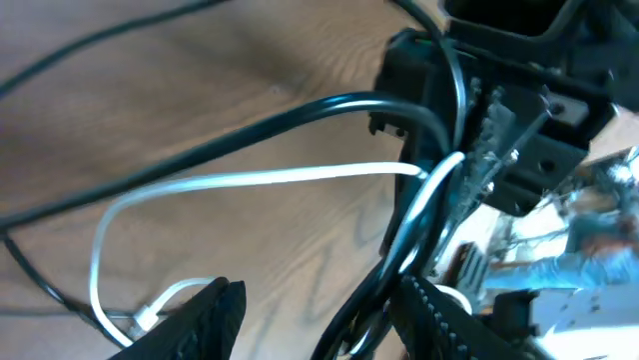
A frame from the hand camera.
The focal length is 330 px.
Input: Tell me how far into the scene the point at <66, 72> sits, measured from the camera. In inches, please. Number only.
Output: 12.6
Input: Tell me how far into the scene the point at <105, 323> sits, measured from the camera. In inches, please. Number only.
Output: 10.8
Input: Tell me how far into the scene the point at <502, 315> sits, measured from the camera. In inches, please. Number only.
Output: 15.8
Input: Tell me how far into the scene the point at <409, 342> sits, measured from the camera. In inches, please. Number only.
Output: 3.6
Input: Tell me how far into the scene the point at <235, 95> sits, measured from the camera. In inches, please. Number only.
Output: 17.1
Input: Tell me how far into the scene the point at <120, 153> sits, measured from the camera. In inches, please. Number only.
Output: 12.8
